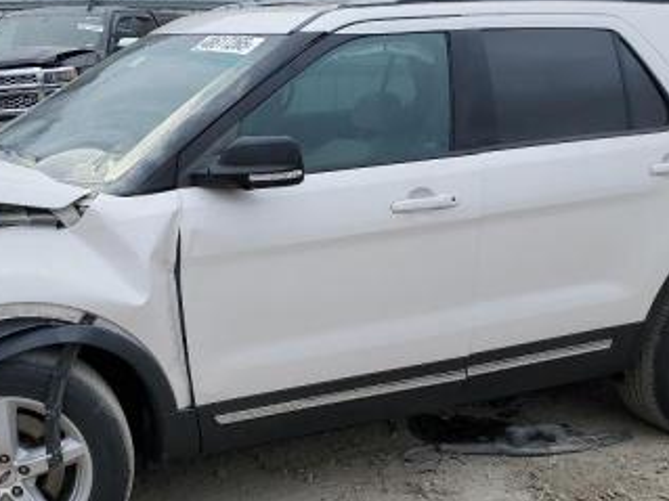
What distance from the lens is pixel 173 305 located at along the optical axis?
343 cm

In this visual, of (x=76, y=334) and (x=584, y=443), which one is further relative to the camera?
(x=584, y=443)

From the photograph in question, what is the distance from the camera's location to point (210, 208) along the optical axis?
3.49 m

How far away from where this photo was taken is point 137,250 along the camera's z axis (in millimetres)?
3370

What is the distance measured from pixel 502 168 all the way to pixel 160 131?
125cm

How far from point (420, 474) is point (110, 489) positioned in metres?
1.43

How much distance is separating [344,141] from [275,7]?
775mm

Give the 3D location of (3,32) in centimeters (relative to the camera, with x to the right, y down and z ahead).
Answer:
(-372, -245, 1219)

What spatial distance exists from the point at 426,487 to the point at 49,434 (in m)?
1.60

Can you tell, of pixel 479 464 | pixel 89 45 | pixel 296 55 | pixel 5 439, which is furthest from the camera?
pixel 89 45

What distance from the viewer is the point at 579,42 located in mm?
4435

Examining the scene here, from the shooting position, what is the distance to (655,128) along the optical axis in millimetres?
4492

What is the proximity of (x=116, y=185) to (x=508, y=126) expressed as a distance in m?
1.52

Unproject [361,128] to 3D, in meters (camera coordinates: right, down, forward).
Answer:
(0.09, -0.42, 3.88)

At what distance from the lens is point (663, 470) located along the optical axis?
448 centimetres

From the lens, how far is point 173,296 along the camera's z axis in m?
3.43

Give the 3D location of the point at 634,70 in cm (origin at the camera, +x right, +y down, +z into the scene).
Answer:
(118, -71, 451)

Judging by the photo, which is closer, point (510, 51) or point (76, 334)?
point (76, 334)

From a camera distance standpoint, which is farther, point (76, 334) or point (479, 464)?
point (479, 464)

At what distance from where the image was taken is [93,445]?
333 centimetres

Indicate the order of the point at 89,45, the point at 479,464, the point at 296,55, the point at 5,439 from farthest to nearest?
the point at 89,45, the point at 479,464, the point at 296,55, the point at 5,439

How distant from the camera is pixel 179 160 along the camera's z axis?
3.52 meters

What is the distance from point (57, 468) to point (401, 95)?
1.77 meters
